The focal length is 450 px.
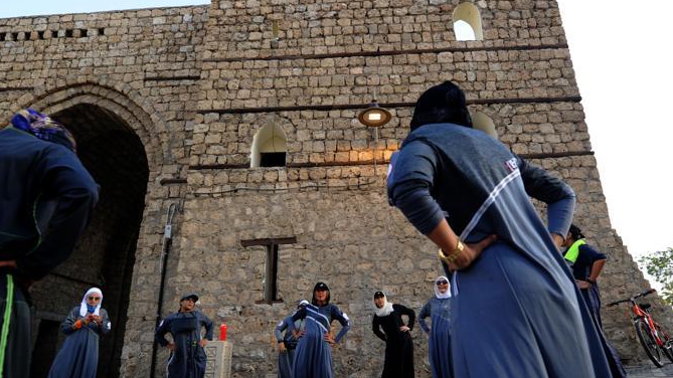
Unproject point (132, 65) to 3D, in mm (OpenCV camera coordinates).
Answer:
(-4601, -2801, 10424)

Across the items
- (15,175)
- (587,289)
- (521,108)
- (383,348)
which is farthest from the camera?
(521,108)

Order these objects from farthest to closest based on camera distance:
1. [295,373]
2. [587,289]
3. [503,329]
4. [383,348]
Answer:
1. [383,348]
2. [295,373]
3. [587,289]
4. [503,329]

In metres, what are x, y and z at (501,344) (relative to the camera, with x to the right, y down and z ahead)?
(0.46, 0.43, 1.22)

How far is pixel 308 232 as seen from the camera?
309 inches

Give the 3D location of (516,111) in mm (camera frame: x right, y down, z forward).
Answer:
(3462, -1496, 8336)

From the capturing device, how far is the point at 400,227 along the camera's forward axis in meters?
7.71

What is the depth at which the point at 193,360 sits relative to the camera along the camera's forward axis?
5704mm

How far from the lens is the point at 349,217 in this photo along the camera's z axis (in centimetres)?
790

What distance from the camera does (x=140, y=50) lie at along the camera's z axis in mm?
10569

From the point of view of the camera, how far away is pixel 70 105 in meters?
10.3

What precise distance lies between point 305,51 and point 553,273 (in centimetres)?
862

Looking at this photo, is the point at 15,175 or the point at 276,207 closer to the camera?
the point at 15,175

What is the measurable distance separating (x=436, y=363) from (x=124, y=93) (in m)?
8.72

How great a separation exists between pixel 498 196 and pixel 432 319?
4779mm

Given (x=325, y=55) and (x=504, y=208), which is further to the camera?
(x=325, y=55)

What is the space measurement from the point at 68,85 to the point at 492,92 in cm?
918

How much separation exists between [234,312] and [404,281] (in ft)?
9.29

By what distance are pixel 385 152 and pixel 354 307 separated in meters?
2.83

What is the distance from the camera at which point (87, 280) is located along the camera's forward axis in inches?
523

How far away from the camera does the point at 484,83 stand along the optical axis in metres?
8.62

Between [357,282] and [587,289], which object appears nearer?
[587,289]

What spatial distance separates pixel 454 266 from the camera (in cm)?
143
